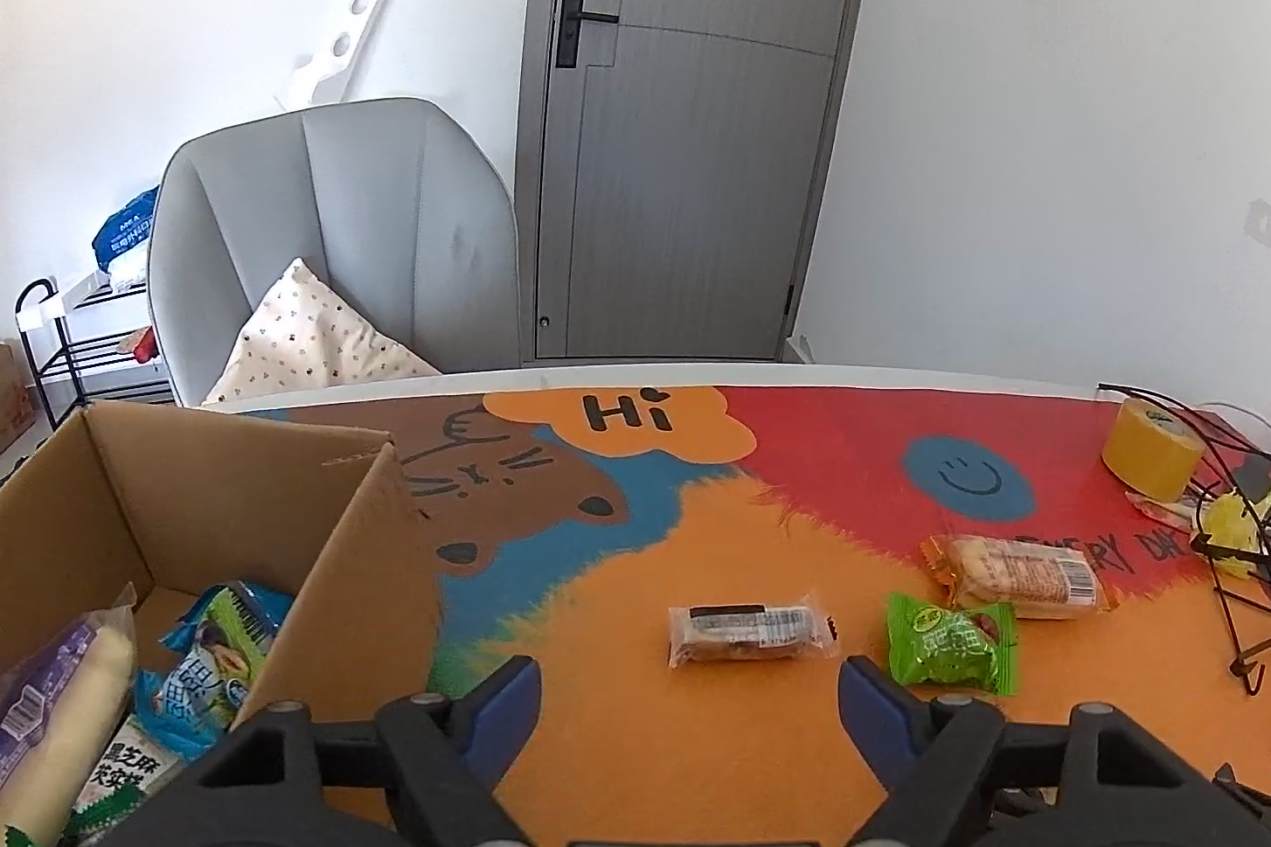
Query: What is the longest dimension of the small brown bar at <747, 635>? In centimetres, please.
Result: About 7 cm.
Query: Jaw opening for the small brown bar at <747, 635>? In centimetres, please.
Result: About 2 cm.
